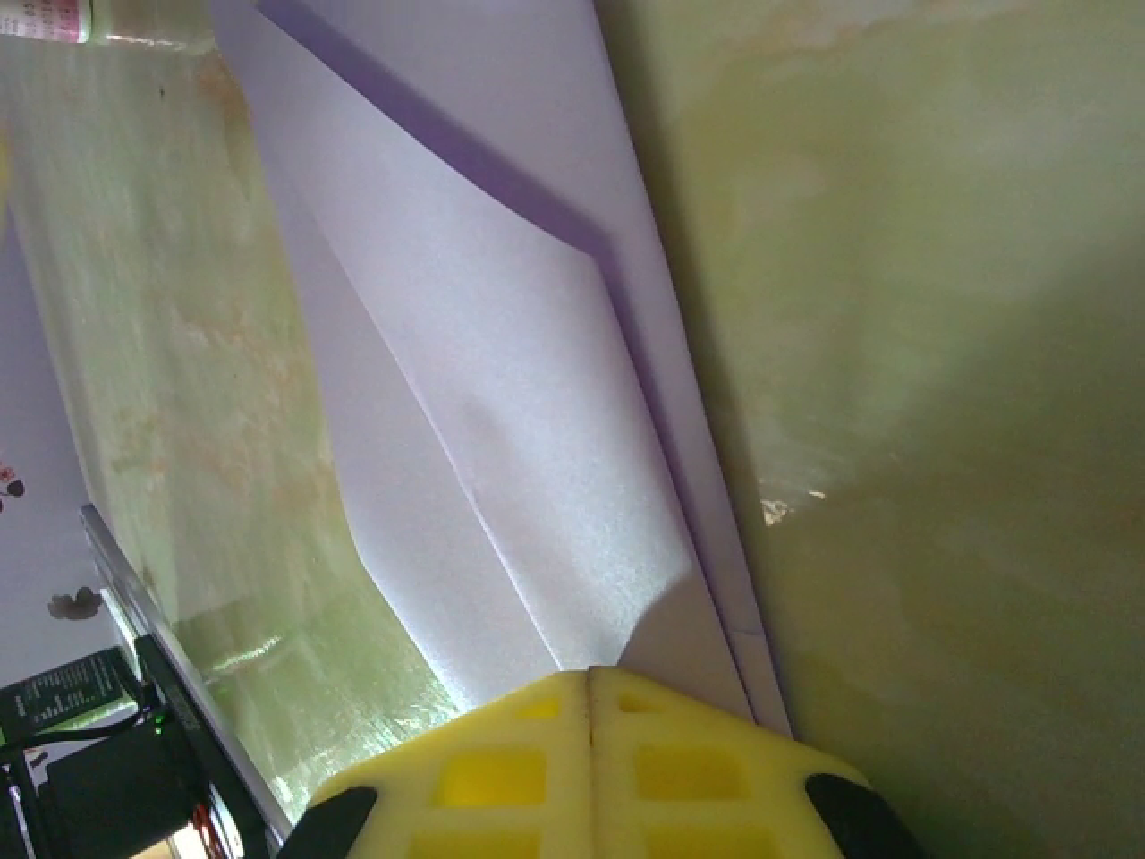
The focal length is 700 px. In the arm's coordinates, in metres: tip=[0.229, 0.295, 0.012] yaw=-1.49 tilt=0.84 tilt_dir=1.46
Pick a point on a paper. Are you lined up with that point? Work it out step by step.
Paper: pixel (534, 546)
Going straight down, the gripper lands at: (609, 692)
Gap right in the image ≈ -0.012 m
Gap up in the image ≈ 0.018 m
Image right, in the arm's axes = (cos(yaw), sin(yaw)) = (cos(-1.49), sin(-1.49)) = (0.081, -0.997)
Image up, in the arm's axes = (-sin(yaw), cos(yaw)) = (0.997, 0.081)
Move = gap right × image right + gap up × image up = -0.012 × (0.081, -0.997) + 0.018 × (0.997, 0.081) = (0.017, 0.013) m
Goal = tip + move = (0.229, 0.295) + (0.017, 0.013) = (0.246, 0.308) m
Distance to move = √(0.017² + 0.013²) = 0.021 m
Lined up (within 0.02 m)? 0.021 ≥ 0.02, so no
